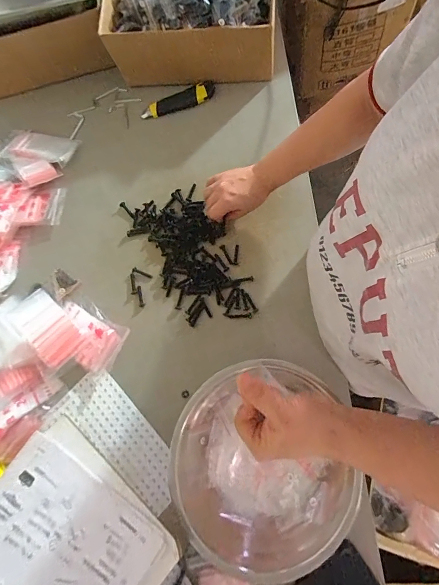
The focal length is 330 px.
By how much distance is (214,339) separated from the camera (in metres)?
0.577

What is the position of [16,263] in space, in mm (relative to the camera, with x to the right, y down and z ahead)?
(-356, -63, 658)

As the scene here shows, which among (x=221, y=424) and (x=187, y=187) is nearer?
(x=221, y=424)

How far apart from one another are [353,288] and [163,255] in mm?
368

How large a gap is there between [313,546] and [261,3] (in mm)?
844

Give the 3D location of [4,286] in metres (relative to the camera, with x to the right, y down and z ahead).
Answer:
(-0.362, -0.022, 0.643)

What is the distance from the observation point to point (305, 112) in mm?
982

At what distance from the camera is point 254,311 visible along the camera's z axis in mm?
573

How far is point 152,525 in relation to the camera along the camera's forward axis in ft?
1.552

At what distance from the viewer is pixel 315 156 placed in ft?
1.524

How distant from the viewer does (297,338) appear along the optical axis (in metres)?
0.554

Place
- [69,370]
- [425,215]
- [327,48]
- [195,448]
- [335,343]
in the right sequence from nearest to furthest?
1. [425,215]
2. [335,343]
3. [195,448]
4. [69,370]
5. [327,48]

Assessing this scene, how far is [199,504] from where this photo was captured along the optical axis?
0.562 metres

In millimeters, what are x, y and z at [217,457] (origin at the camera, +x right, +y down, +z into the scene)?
(4, 234, 542)

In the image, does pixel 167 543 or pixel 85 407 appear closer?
pixel 167 543

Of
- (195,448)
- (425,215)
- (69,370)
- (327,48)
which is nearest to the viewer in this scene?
(425,215)

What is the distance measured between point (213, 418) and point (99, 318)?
0.840 feet

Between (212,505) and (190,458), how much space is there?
0.099 metres

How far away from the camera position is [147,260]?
0.620 meters

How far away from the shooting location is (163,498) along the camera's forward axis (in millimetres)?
565

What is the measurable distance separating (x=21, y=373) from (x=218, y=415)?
0.320 metres

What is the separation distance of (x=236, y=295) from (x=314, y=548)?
0.352 metres

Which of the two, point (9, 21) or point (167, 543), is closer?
point (167, 543)
